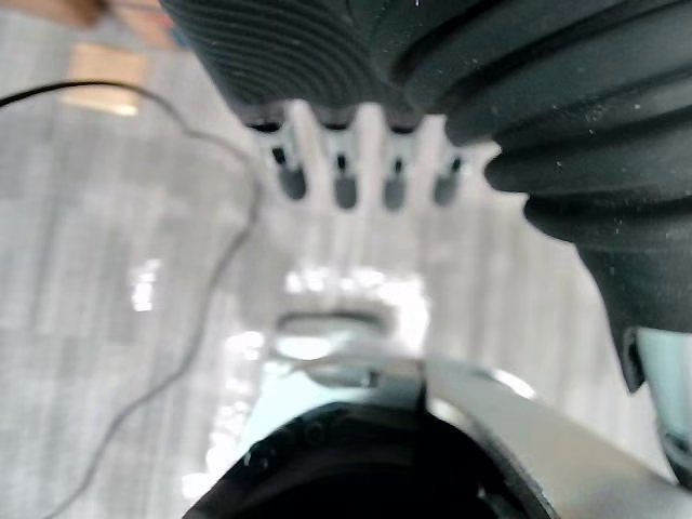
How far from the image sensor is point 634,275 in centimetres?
6.0

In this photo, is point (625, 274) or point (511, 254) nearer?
point (625, 274)

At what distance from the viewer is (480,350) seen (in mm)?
639

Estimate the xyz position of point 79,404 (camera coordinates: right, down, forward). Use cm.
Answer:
(-45.6, 22.3, 54.7)

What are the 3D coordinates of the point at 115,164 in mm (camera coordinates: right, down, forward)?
(-434, -191, 599)

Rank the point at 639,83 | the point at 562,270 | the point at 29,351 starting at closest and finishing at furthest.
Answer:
the point at 639,83, the point at 29,351, the point at 562,270

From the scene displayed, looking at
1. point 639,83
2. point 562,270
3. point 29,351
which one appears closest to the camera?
point 639,83

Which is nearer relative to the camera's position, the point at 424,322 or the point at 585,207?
the point at 585,207

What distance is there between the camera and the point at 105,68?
595 millimetres

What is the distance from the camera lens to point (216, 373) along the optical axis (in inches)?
22.32

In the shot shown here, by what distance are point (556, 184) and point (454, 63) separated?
0.091 ft

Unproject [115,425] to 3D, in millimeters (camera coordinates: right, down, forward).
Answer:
(-400, 259, 552)

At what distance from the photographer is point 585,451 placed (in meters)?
0.08

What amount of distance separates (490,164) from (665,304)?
0.04 metres

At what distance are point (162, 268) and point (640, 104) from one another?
66.3cm

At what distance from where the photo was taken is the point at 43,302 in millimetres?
549

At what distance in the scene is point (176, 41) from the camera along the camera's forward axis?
0.57 metres

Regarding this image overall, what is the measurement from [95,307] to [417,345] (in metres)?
0.57

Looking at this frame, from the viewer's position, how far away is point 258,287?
0.60 m

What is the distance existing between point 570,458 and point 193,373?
601 millimetres

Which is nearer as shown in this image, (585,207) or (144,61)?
(585,207)

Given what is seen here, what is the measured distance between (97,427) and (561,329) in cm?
86.4

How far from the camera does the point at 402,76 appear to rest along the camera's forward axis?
0.07 meters
